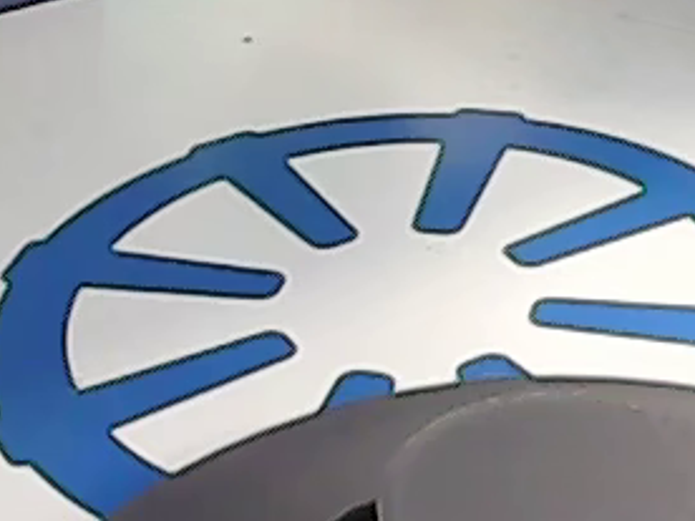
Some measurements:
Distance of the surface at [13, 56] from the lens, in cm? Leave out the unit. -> 27.1
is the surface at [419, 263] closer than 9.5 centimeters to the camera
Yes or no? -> No
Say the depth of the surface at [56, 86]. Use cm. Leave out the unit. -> 25.9
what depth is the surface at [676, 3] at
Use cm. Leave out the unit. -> 27.2
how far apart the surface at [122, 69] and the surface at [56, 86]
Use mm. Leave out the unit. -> 11
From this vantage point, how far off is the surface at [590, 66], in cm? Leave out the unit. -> 25.2
